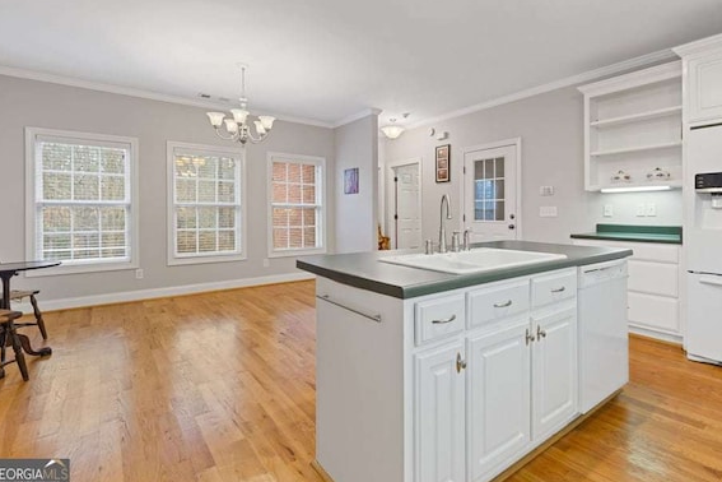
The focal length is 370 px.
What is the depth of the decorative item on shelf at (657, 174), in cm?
364.1
